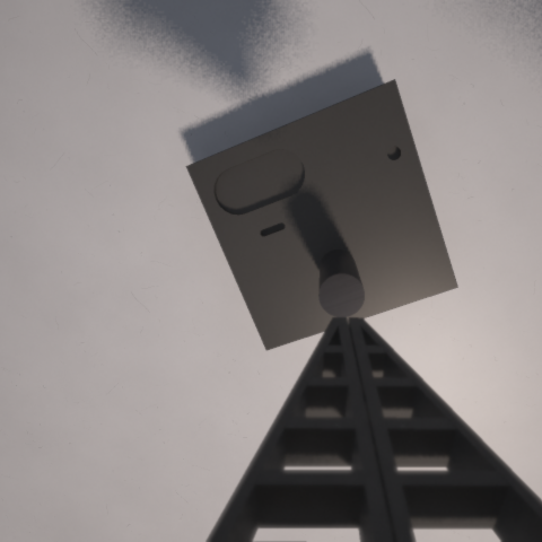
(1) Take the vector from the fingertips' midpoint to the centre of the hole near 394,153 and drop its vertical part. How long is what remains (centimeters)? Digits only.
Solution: 6.6
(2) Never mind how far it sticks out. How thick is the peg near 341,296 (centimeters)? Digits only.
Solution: 2.2
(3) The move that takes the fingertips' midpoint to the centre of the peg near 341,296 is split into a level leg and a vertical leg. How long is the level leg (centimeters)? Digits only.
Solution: 0.7
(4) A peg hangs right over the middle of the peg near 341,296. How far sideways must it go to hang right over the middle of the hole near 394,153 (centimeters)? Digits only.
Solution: 7.2
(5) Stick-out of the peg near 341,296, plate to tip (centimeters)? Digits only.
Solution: 5.4
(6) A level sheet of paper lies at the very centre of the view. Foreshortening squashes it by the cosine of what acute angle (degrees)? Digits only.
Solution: 17
